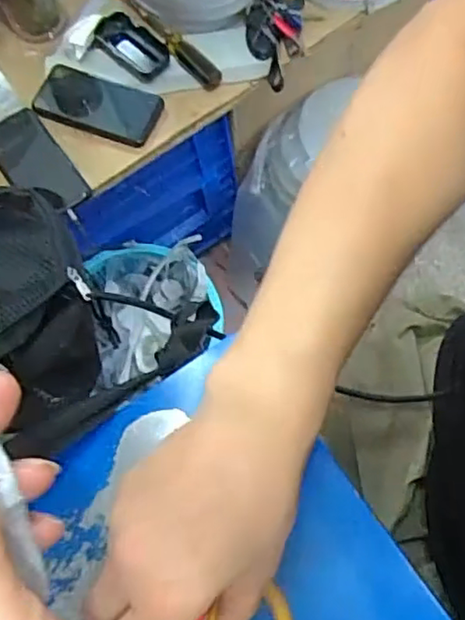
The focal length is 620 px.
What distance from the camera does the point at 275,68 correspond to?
81.7 centimetres

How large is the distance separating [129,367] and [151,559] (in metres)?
0.734

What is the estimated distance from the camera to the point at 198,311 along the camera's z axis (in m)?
0.477

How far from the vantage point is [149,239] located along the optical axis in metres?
1.035

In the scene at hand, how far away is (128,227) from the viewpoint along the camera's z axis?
3.251 ft

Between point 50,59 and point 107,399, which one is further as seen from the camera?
point 50,59

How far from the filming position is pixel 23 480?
0.690ft

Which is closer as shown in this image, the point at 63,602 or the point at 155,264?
the point at 63,602

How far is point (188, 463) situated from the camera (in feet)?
0.966

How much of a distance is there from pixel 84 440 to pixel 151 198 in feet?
2.110

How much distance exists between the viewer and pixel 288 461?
11.43 inches

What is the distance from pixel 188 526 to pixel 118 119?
2.878ft

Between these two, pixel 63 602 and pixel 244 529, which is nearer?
pixel 244 529

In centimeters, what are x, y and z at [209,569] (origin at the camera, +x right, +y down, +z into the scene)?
(-1.0, 11.7, 27.7)

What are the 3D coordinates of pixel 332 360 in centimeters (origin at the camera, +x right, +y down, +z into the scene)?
(4.8, 2.4, 29.5)

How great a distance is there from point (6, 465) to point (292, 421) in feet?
0.434

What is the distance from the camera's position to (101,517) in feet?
1.230

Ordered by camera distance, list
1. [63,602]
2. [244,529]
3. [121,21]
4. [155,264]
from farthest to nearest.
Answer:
1. [155,264]
2. [121,21]
3. [63,602]
4. [244,529]

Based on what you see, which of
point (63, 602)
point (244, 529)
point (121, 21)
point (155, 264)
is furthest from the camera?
point (155, 264)

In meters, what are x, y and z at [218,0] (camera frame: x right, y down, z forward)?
(-0.016, -0.397, 0.823)

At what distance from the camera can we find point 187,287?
98.1 cm

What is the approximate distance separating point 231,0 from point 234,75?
0.101m

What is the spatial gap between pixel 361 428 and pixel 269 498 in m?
0.269
